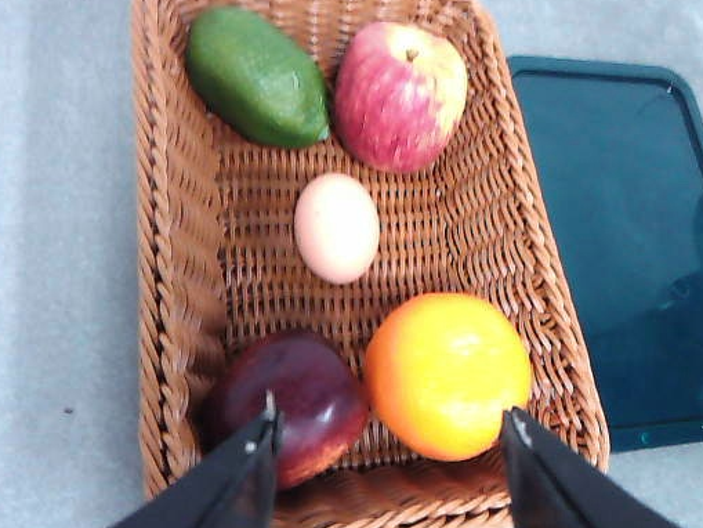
Operator: What is the depth value of point (x=352, y=161)? I need it in millimetres. Answer in a sentence.
Robot: Point (x=352, y=161) appears at a camera distance of 374 mm.
Operator: How far off is point (x=316, y=279) from whoever took this picture? I need it in millimetres. Answer in a sentence.
Robot: The estimated depth of point (x=316, y=279) from the camera is 339 mm.
Operator: Depth reading at point (x=10, y=242)? I need it in millimetres. Answer in a sentence.
Robot: Relative to the camera, point (x=10, y=242) sits at a depth of 325 mm.
Operator: Where along the depth axis is point (x=55, y=172), counting from the camera? I need it in millimetres. Answer in a sentence.
Robot: The photo places point (x=55, y=172) at a depth of 345 mm.
Operator: Between point (x=450, y=469) and point (x=352, y=161), what's the distance? I need it in millimetres. Answer in a sentence.
Robot: Taking depth into account, point (x=450, y=469) and point (x=352, y=161) are 183 mm apart.
Operator: Which of point (x=609, y=4) and point (x=202, y=155) is at the greater distance from the camera? Answer in a sentence.
Robot: Of the two, point (x=609, y=4) and point (x=202, y=155), the farther is point (x=609, y=4).
Operator: So how far away from us is point (x=450, y=469) in this picture? I need it in millimetres. Answer in a sentence.
Robot: The camera is separated from point (x=450, y=469) by 299 mm.
Operator: If you measured straight from point (x=202, y=155) to point (x=55, y=172) with a ruler, what would you get? I need it in millimetres. Answer in a sentence.
Robot: The vector from point (x=202, y=155) to point (x=55, y=172) has a length of 78 mm.
